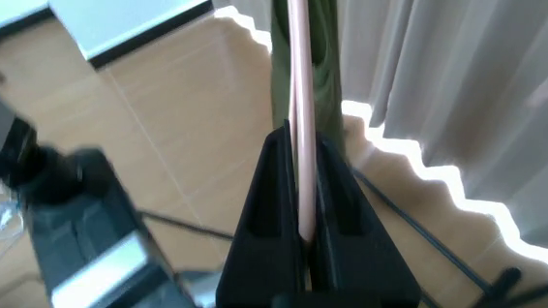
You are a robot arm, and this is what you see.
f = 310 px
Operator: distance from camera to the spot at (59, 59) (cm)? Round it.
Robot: 195
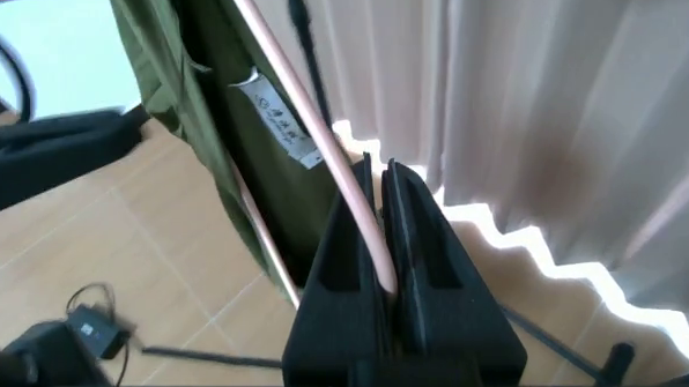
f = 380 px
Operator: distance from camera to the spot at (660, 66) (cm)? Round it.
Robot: 53
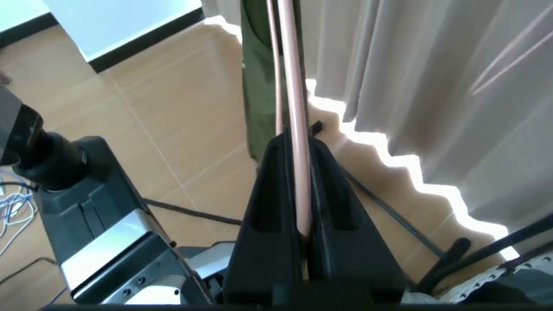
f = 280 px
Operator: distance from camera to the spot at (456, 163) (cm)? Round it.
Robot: 94
